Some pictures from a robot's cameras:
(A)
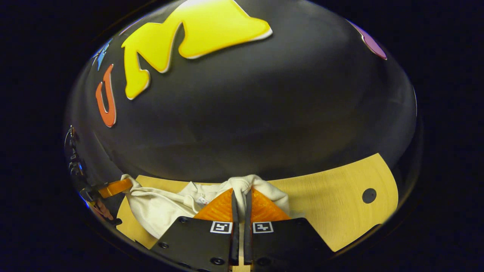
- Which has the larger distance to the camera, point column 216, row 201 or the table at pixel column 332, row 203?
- The table at pixel column 332, row 203.
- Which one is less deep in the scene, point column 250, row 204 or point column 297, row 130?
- Point column 250, row 204.
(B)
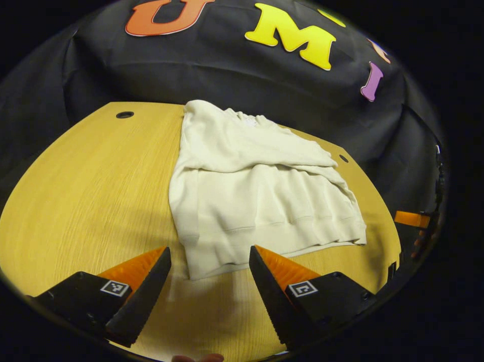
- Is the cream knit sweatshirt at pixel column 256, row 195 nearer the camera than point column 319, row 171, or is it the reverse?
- The cream knit sweatshirt at pixel column 256, row 195.
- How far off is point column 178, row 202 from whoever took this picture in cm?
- ~19.0 centimetres.
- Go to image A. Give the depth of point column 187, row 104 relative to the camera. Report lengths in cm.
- ~19.7 centimetres.
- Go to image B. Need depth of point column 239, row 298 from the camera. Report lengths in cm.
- ~13.2 centimetres.
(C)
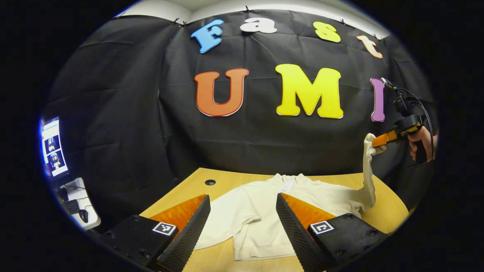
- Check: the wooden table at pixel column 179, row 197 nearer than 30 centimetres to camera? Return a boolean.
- False
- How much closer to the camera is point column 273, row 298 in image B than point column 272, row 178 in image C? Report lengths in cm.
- 50.7 centimetres.
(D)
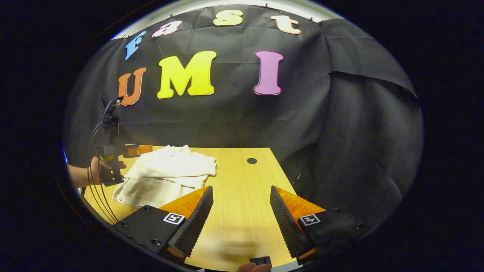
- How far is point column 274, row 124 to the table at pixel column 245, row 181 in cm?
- ~43.3 centimetres.
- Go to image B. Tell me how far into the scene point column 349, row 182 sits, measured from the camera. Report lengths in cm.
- ~45.0 centimetres.
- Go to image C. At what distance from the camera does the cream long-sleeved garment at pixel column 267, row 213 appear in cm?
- ~33.1 centimetres.
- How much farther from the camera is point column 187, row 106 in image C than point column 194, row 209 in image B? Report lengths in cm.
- 50.0 centimetres.
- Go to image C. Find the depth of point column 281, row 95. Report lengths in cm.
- ~57.5 centimetres.
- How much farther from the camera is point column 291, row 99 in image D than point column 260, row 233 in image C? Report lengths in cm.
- 40.3 centimetres.
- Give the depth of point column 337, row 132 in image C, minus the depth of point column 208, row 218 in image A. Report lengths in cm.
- 46.0 centimetres.
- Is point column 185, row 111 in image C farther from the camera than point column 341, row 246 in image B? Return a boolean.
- True
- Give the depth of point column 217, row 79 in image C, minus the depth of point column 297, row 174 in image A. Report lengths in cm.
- 35.4 centimetres.
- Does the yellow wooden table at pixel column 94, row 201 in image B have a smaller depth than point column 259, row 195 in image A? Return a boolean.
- False
